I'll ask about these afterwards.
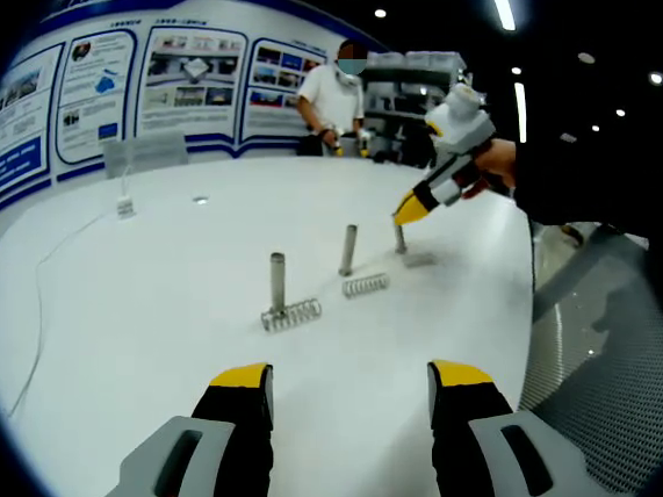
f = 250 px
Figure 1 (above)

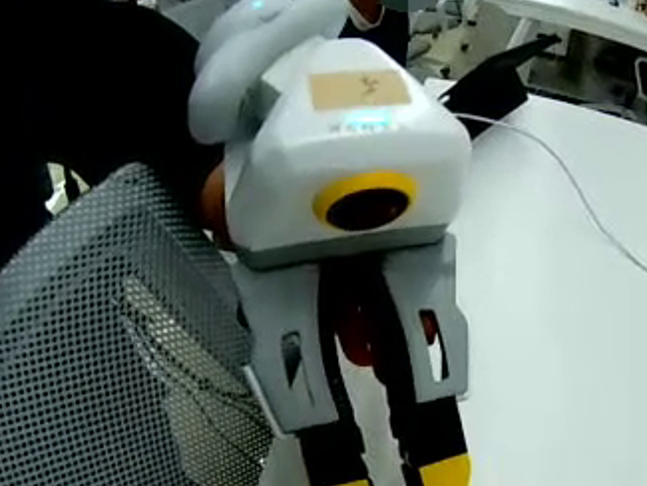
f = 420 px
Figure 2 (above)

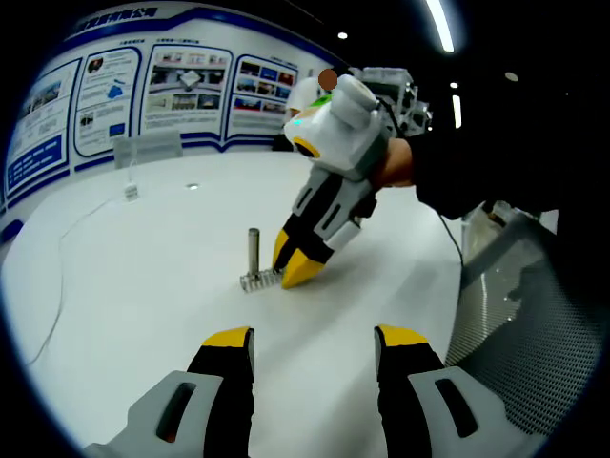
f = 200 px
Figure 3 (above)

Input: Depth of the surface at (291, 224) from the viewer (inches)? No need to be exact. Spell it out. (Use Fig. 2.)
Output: Five inches
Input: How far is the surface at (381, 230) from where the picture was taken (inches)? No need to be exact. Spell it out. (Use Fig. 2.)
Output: Five inches
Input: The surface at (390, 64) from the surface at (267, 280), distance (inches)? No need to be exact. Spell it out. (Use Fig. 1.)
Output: One hundred nine inches
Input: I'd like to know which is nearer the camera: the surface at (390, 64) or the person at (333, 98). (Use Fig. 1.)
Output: The person at (333, 98)
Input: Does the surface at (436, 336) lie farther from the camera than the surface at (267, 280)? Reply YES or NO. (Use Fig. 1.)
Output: NO
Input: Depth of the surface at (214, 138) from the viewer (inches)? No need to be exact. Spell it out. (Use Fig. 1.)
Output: Seventy-five inches
